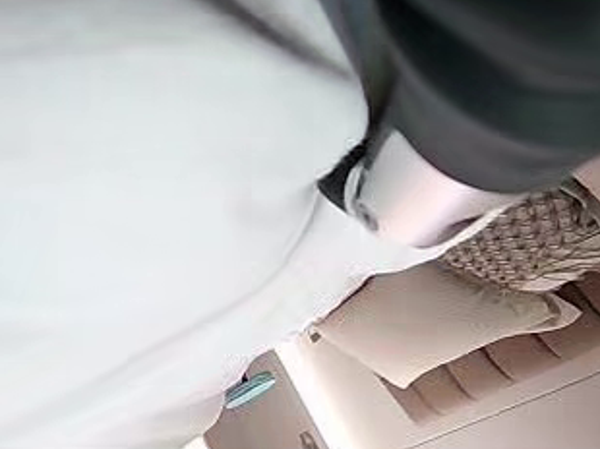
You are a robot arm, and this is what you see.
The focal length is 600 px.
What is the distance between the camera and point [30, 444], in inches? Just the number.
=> 5.8
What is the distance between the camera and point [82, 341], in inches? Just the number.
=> 4.9
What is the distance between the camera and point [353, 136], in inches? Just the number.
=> 5.2
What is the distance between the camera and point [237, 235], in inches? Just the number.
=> 5.2
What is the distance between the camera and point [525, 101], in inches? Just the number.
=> 3.4
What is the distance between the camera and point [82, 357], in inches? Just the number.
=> 5.1
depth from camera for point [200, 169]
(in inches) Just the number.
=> 4.6
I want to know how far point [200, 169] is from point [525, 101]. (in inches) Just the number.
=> 2.3
